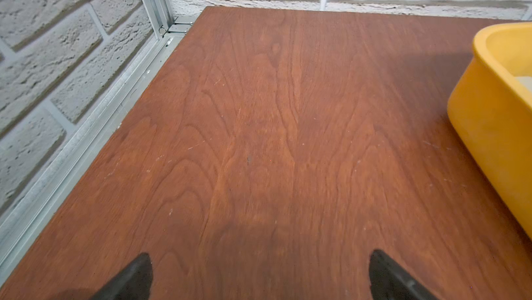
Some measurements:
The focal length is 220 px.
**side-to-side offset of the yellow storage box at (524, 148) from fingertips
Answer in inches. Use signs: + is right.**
6.8

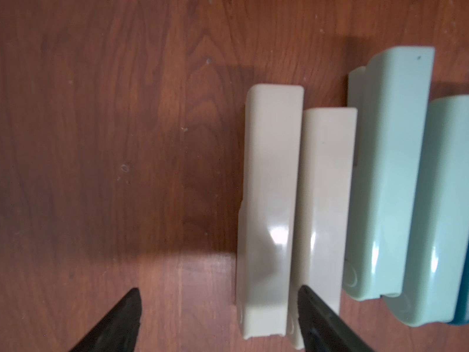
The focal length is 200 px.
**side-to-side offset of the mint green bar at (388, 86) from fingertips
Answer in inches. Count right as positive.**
3.5

